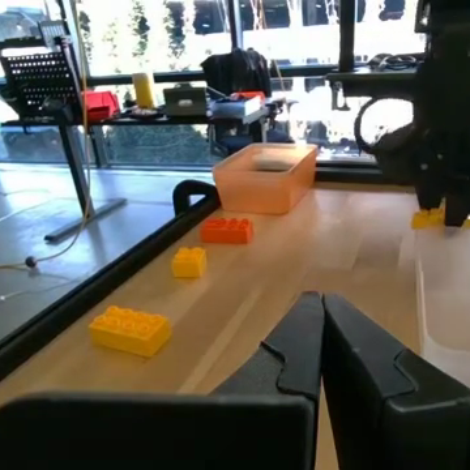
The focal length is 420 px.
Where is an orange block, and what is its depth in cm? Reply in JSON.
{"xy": [221, 230], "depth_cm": 56.4}
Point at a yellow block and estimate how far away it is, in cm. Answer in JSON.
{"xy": [128, 330], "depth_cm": 36.2}
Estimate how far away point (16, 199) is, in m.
3.319
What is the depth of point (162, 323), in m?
0.371
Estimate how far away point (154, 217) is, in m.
2.989
